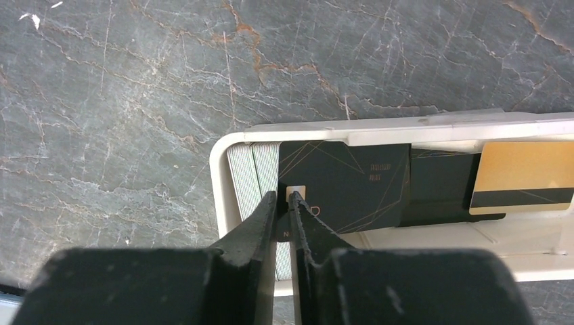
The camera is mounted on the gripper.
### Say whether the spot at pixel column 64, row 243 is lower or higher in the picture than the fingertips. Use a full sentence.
In the picture, the spot at pixel column 64, row 243 appears lower than the fingertips.

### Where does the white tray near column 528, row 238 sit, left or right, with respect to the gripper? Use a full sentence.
Aligning the TCP with the white tray near column 528, row 238 requires a shift to the right.

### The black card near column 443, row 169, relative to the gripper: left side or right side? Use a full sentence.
In this image, the black card near column 443, row 169 sits on the gripper's right.

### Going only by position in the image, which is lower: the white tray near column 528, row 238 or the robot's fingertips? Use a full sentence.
The white tray near column 528, row 238 is lower in the image.

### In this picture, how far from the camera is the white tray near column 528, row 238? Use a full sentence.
Judging by eye, the white tray near column 528, row 238 is 19.8 cm from the camera.

